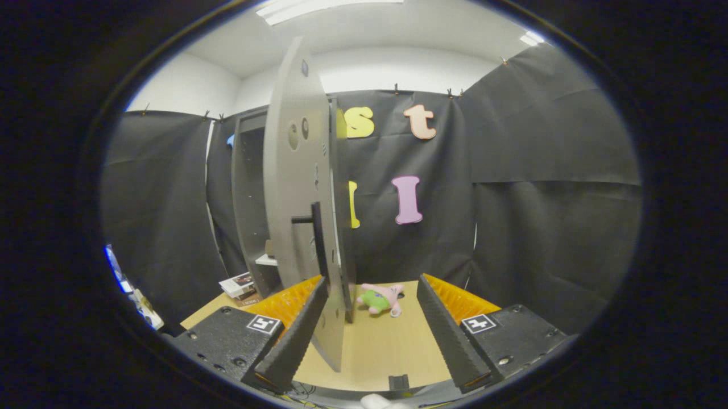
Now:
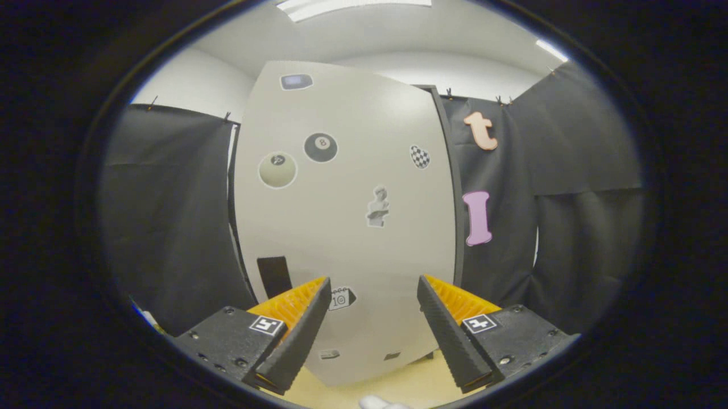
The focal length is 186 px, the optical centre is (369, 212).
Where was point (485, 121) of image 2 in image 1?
[427, 113]
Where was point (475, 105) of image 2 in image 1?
[419, 98]
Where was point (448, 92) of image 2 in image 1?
[395, 87]
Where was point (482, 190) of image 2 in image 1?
[413, 175]
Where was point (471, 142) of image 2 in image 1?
[408, 132]
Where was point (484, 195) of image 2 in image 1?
[414, 180]
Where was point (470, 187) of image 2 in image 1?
[401, 172]
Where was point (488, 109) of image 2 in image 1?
[434, 101]
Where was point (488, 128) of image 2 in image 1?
[428, 119]
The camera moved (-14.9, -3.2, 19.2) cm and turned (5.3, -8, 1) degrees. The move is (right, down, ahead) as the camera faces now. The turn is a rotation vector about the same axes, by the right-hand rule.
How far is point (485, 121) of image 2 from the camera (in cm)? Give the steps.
In image 1: (427, 113)
Lens distortion: too large to triangulate
Depth ≈ 70.7 cm
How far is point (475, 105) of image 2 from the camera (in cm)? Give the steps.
In image 1: (419, 98)
Lens distortion: too large to triangulate
Depth ≈ 70.9 cm
